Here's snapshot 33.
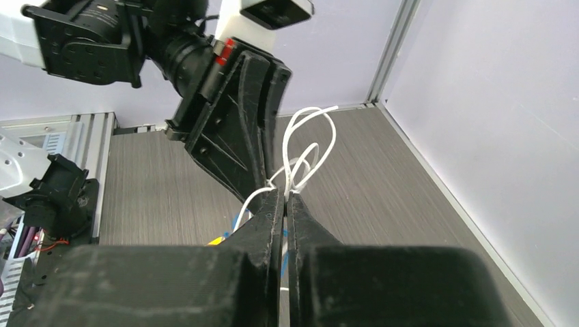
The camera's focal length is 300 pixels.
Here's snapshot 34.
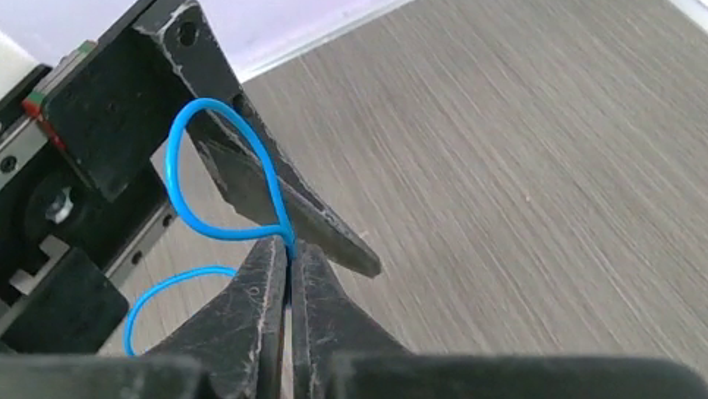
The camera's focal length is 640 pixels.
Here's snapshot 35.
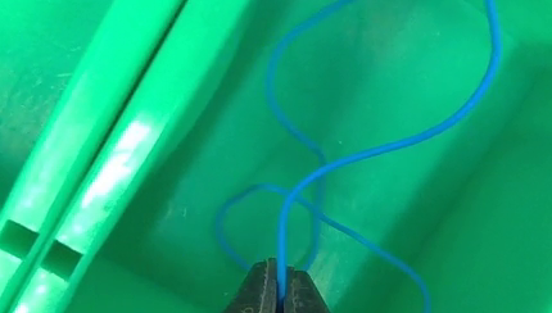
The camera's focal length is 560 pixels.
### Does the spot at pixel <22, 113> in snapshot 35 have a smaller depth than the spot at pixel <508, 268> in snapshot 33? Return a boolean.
True

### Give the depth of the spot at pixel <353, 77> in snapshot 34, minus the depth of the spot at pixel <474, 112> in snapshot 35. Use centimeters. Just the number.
46.9

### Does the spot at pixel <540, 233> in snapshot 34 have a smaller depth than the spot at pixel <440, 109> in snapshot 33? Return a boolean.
True

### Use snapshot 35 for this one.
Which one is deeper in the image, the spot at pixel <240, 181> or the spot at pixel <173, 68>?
spot at pixel <240, 181>

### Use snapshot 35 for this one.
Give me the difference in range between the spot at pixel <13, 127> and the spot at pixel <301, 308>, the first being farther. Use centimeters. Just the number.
8.0

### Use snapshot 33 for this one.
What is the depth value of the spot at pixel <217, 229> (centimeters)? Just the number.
54.9

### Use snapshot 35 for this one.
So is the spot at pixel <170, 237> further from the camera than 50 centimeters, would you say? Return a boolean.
False

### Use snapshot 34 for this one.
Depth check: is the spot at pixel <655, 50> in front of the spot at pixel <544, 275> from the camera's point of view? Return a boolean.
False

